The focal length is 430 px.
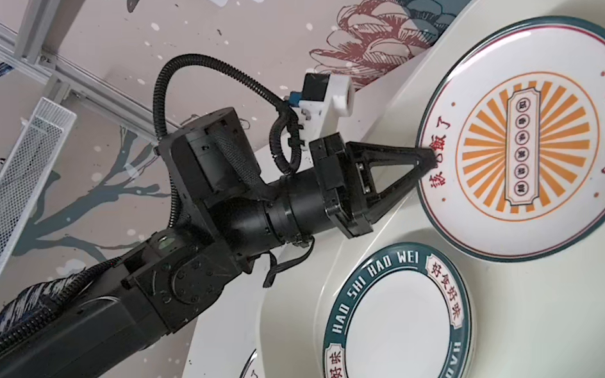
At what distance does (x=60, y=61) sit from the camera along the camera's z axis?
33.42 inches

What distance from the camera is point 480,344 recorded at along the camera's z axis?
36.1cm

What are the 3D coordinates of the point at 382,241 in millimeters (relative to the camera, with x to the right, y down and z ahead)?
(99, 60, 508)

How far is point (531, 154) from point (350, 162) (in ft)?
0.482

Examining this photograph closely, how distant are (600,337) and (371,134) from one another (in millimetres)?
281

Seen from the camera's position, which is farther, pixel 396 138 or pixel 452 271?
pixel 396 138

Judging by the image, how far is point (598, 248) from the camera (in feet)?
1.041

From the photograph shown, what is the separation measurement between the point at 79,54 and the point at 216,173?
1.951ft

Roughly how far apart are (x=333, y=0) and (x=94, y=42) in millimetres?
436

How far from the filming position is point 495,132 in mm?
348

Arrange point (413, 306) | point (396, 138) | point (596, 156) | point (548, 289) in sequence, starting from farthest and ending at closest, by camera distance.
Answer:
point (396, 138) → point (413, 306) → point (548, 289) → point (596, 156)

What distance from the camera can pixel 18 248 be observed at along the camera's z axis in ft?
2.492

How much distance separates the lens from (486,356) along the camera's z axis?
0.351 metres

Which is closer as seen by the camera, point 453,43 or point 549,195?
point 549,195

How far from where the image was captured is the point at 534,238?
29.9 centimetres

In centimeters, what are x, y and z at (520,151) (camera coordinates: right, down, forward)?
(17.3, -2.7, 32.8)

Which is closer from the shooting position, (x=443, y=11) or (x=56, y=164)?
(x=443, y=11)

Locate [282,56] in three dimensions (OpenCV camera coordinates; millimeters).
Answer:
(-26, -196, 723)

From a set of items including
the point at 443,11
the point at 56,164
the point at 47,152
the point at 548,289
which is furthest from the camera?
the point at 56,164

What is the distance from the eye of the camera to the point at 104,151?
34.76 inches

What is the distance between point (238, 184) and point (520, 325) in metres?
0.264

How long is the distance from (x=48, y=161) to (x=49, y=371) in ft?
1.701

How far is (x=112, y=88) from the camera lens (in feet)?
2.924
